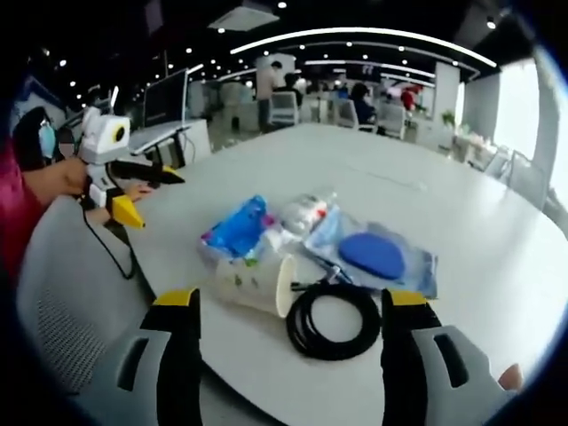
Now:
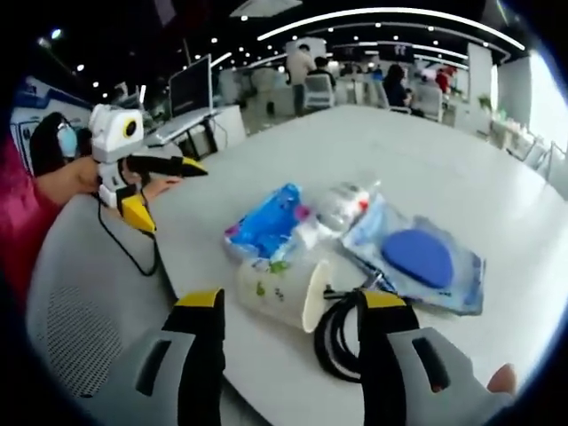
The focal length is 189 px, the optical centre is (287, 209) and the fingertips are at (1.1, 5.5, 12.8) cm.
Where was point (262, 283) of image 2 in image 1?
[239, 274]
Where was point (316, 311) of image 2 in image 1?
[286, 301]
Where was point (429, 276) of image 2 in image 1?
[382, 270]
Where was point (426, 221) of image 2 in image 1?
[379, 226]
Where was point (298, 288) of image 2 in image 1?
[271, 277]
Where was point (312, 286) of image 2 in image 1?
[281, 278]
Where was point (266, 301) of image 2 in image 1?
[243, 290]
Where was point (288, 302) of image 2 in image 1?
[264, 289]
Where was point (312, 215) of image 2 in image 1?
[278, 223]
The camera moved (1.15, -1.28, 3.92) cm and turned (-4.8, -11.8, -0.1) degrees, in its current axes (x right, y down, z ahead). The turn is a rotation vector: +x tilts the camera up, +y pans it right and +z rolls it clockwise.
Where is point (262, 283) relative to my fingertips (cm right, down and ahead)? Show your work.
Match in image 1: (239, 274)
Lens distortion: small
Without the rotation = (239, 274) rotated by (4.8, 11.8, 0.1) degrees = (279, 255)
Shift in y = 255 - 283 = -28 px
Pixels from centre = 255 - 209 = 46 px
Depth = (focal length * move down - pixels from centre * move ahead) / shift = (189 * (-1.28) - 46 * 3.92) / (-28) = (-241.92 - 180.32) / (-28) = -422.24 / (-28) = 15.1 cm
Right of the camera ~ -2.2 cm
Down from the camera ~ 6.3 cm
Offset = (right, down, depth) - fingertips = (-2.2, 6.3, 15.1) - (1.1, 5.5, 12.8) = (-3.3, 0.8, 2.3) cm
If I closed now, would that point be between the fingertips? no
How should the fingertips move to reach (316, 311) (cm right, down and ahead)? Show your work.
Match in image 1: (286, 301)
Lens distortion: too large to triangulate
Depth ~ 17.0 cm
Right of the camera ~ 2.9 cm
Down from the camera ~ 10.4 cm
Offset = (right, down, depth) - fingertips = (2.9, 10.4, 17.0) - (1.1, 5.5, 12.8) = (1.8, 4.9, 4.2) cm
If I closed now, would that point be between the fingertips? no
